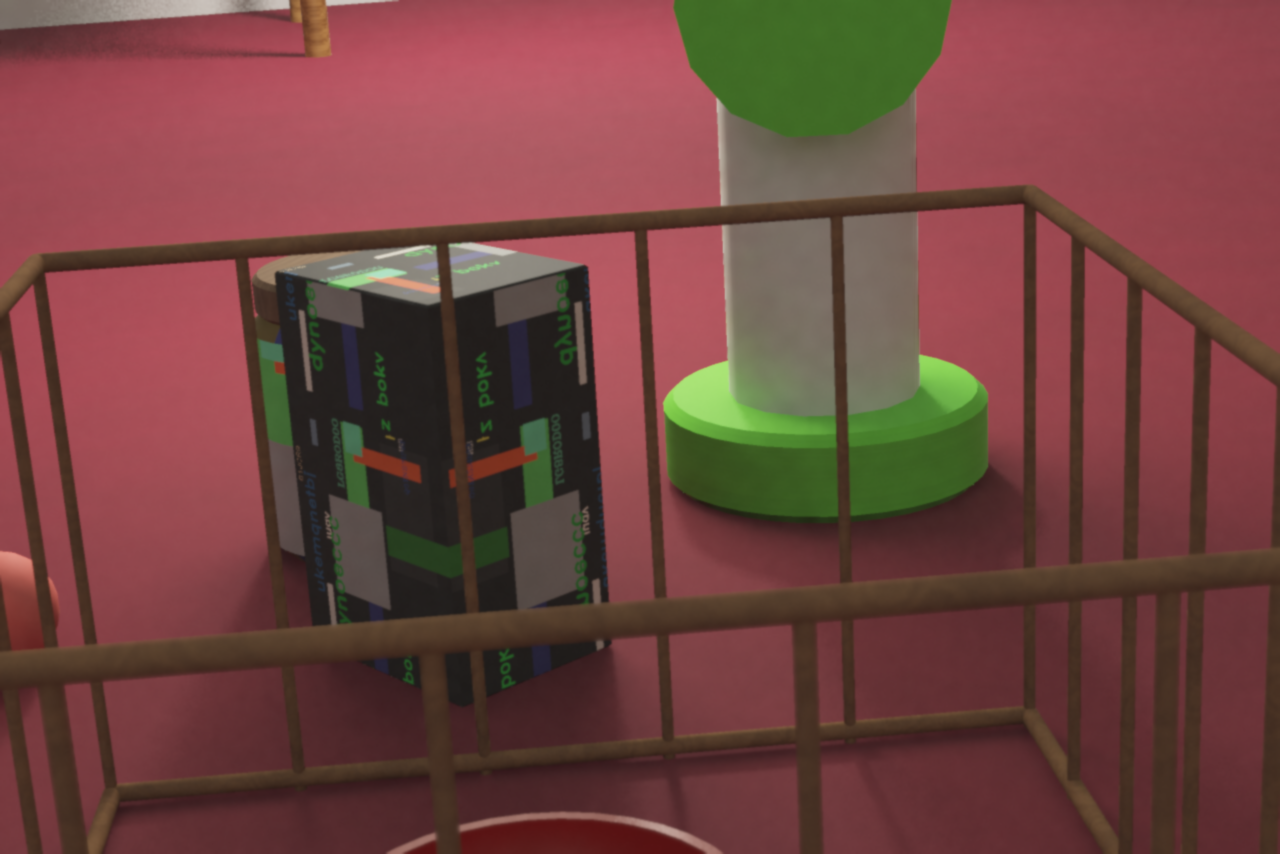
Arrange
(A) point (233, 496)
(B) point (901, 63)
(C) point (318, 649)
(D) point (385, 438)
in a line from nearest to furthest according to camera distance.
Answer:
(C) point (318, 649) < (D) point (385, 438) < (B) point (901, 63) < (A) point (233, 496)

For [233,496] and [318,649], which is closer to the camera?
[318,649]

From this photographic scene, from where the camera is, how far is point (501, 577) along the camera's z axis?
648mm

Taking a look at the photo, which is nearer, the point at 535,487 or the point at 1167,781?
the point at 1167,781

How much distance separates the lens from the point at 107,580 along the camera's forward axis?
2.528 ft

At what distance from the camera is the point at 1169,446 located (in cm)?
85.2

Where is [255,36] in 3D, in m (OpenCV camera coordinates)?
(-0.456, -0.463, 2.492)

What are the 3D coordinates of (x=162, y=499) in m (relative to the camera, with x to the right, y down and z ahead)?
(-0.195, 0.030, 0.857)

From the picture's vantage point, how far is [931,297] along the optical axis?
1.11 metres

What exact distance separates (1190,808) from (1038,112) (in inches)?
49.36

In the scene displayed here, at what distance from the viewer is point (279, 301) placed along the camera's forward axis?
0.67 meters

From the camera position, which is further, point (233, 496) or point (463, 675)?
point (233, 496)

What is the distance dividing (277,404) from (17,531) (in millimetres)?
146

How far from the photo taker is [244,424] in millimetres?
953

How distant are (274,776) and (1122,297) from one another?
2.058ft

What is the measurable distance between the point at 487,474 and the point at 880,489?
0.652ft

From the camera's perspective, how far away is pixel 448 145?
1.66m

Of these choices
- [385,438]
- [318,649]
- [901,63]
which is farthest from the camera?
[901,63]

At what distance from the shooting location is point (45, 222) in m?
1.44

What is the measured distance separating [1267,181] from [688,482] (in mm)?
687

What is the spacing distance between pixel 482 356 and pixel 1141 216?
74.3 centimetres

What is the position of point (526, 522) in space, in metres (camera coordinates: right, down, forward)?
(-0.035, 0.030, 0.651)

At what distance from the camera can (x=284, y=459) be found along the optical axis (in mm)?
759
